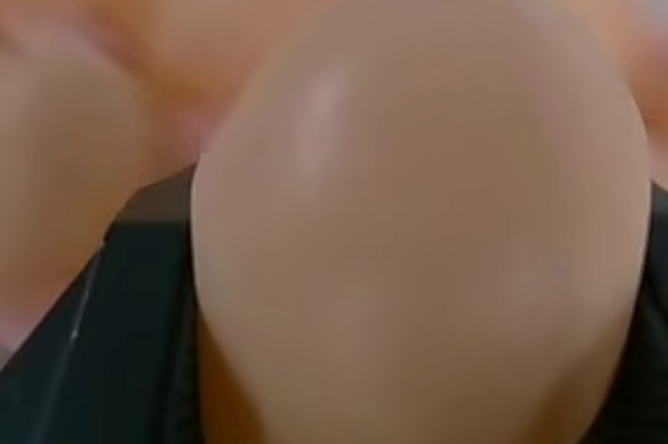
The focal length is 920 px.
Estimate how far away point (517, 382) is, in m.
0.064
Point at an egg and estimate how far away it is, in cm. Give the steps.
Location: (424, 180)
Opposite edges: (197, 271), (643, 247)
Size in pixels = √((643 - 197)² + (271 - 247)²) = 447 px
Physical size ≈ 3.3 cm
Depth = focal length · physical size / size in pixels = 920 · 3.3 / 447 = 6.8 cm
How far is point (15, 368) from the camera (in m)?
0.062
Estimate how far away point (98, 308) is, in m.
0.065
